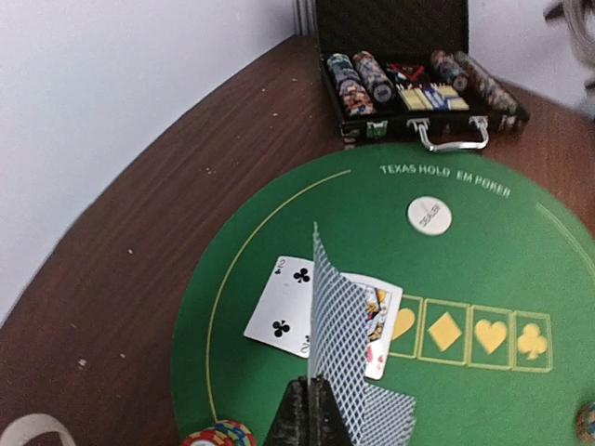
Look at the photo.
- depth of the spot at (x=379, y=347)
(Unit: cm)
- Estimated at 23.9 centimetres.
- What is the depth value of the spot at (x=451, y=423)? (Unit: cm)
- The camera is 19.8 centimetres from the spot at (x=451, y=423).
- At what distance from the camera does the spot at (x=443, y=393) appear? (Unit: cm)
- Somewhere near 21.3 centimetres.
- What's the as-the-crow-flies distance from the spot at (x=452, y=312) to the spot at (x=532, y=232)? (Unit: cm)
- I'd say 14.7 centimetres.
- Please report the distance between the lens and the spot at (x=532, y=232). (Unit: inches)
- 11.3 inches from the camera.
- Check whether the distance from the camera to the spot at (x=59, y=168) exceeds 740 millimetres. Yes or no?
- no
